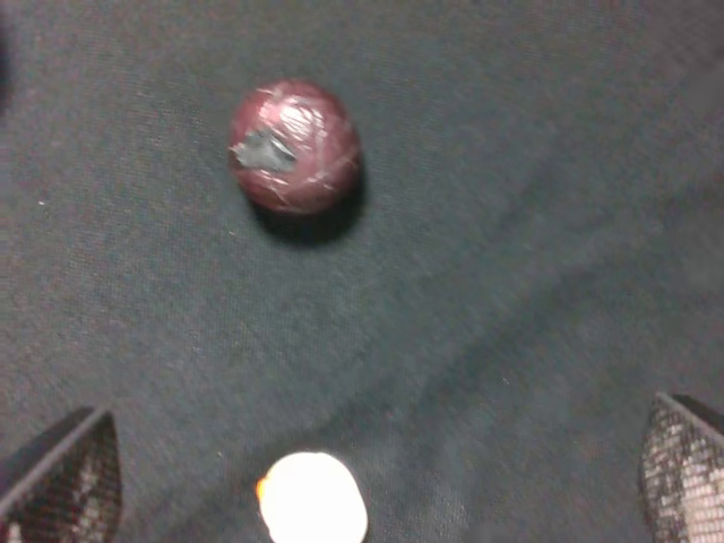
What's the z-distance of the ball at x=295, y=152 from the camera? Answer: 0.291 metres or so.
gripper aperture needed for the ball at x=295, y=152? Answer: 0.057 metres or so.
